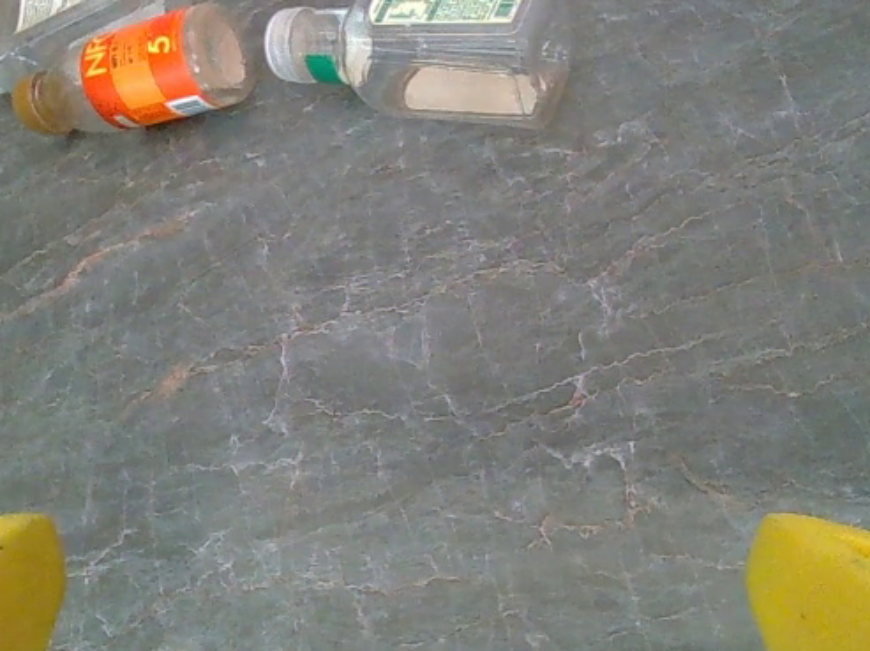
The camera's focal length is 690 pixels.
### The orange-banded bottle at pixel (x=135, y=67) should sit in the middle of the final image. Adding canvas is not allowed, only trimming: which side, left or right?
right

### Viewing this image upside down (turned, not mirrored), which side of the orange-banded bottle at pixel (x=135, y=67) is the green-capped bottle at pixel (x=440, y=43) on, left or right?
left

